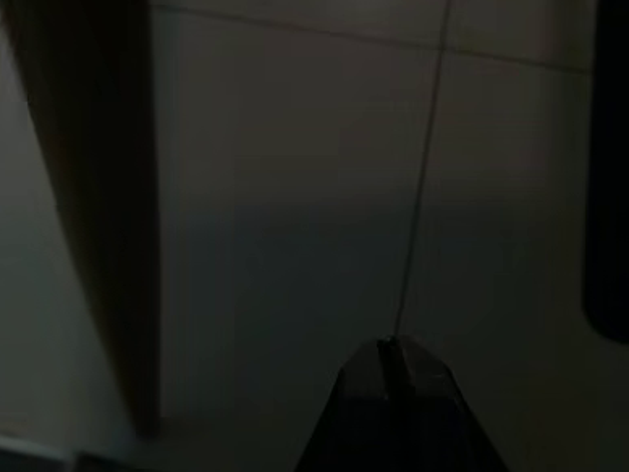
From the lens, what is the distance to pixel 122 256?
0.34 meters

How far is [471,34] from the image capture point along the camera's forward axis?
873mm

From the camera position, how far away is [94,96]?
0.25 meters

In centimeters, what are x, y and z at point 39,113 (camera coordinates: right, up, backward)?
(-10.9, 4.8, -25.9)

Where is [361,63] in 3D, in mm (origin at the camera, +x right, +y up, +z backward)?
(63, 227, -862)

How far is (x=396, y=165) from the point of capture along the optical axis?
31.62 inches

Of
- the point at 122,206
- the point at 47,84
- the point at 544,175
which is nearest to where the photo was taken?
the point at 47,84

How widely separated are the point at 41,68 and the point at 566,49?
0.79m

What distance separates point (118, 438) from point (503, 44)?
68.9 centimetres

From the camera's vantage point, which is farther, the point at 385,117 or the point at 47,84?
the point at 385,117

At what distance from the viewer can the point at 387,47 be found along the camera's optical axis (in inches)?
34.28

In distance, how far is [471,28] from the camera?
87.8 cm

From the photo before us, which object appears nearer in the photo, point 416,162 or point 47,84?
point 47,84

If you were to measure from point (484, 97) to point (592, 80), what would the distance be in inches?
5.82

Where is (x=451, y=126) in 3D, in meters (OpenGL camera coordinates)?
(0.176, 0.139, -0.822)

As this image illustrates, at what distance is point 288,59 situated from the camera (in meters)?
0.87

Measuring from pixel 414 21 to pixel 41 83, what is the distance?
2.380 ft

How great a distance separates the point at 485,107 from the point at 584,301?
279 millimetres

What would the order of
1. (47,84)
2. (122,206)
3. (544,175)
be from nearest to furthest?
(47,84) < (122,206) < (544,175)

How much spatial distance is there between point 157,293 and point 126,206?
4.79 inches

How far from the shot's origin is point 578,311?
0.72m

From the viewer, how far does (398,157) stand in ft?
2.65

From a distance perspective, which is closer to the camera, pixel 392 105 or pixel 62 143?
pixel 62 143
